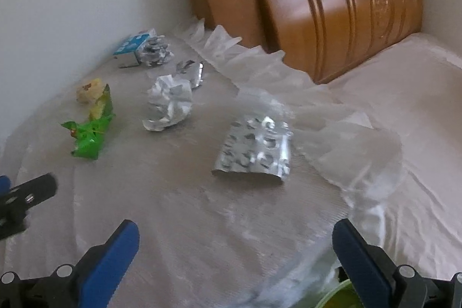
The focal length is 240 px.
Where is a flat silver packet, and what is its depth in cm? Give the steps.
Pixel: (255, 153)
Opposite edges: (224, 141), (290, 150)
Apparent size = sqrt((290 - 224)^2 + (150 - 141)^2) = 67 px
Actual size ≈ 7.0 cm
Depth = focal length * actual size / apparent size = 240 * 7.0 / 67 = 25.1 cm
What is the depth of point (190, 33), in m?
0.489
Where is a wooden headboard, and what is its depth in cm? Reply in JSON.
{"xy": [331, 0], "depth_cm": 55.9}
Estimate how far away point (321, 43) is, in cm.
62.6
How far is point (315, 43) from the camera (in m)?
0.611
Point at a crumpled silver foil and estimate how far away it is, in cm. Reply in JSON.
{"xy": [169, 103], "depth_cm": 30.4}
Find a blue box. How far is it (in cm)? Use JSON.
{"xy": [133, 48], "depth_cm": 43.0}
